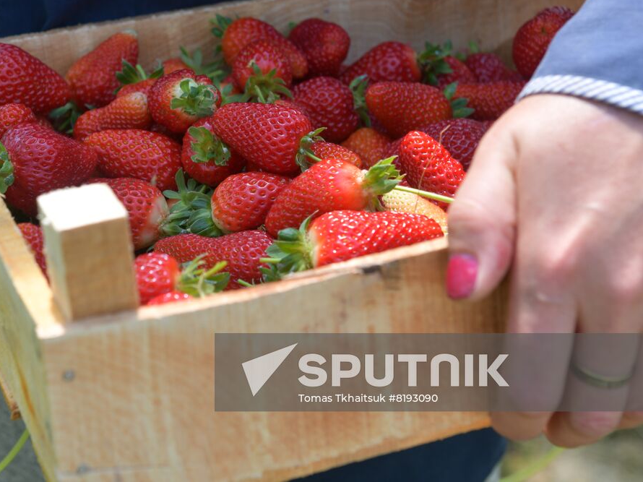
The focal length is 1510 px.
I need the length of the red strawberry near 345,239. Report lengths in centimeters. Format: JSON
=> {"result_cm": 5.8}
